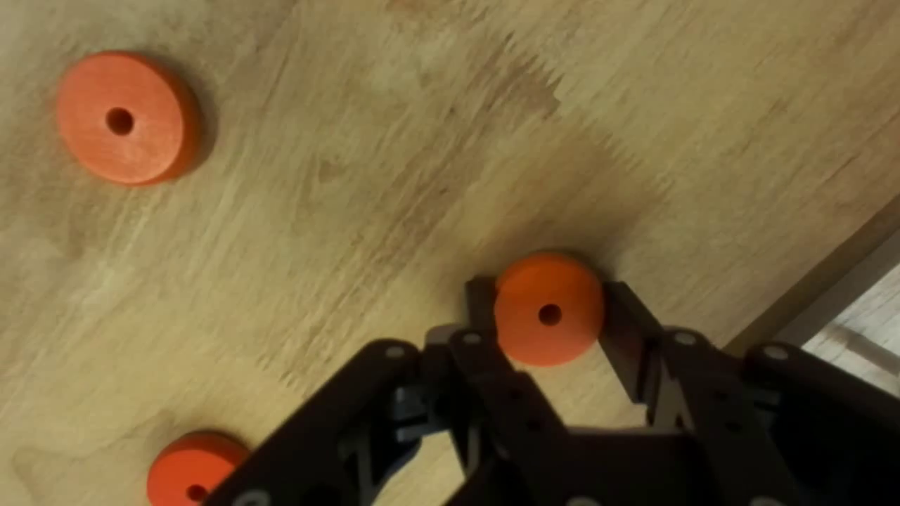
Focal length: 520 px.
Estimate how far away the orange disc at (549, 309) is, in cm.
16.6
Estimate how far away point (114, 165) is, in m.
0.15
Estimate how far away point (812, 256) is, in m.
0.17
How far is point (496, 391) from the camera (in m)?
0.10
